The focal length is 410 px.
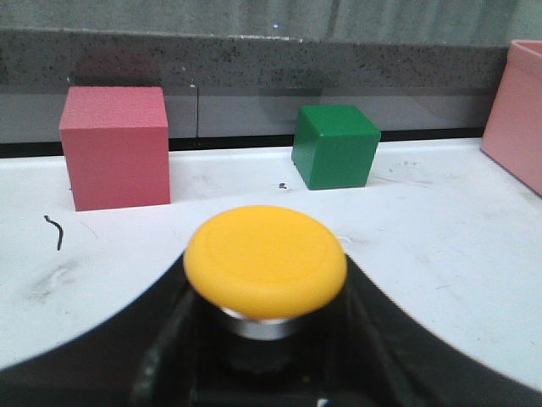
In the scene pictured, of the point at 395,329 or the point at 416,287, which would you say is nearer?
the point at 395,329

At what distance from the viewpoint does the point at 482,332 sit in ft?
0.718

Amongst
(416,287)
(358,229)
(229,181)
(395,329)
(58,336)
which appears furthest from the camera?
(229,181)

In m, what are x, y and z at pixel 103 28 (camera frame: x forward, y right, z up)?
(0.278, -0.111, 0.103)

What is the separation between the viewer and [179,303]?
87 mm

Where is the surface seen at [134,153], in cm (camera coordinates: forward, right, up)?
(25.2, -8.3, 1.9)

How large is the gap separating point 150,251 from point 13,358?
3.26 inches

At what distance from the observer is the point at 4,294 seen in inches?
8.13

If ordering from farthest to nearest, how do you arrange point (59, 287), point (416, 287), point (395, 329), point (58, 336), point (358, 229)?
point (358, 229) → point (416, 287) → point (59, 287) → point (58, 336) → point (395, 329)

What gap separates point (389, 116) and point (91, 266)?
277 mm

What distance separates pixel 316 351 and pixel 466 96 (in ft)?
1.152

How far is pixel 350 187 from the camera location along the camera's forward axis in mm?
322

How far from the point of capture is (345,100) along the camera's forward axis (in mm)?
355

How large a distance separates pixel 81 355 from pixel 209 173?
0.257 m

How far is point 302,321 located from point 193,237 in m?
0.034

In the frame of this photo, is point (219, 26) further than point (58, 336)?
Yes

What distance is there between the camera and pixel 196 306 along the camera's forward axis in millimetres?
94

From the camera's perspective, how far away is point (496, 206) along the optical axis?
323 millimetres

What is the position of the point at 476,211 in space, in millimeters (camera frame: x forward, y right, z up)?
(315, 154, -20)

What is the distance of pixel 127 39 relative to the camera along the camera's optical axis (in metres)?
0.280

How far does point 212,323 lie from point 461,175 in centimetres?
31.7

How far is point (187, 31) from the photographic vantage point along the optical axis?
293mm

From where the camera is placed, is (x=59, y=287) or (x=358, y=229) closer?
(x=59, y=287)
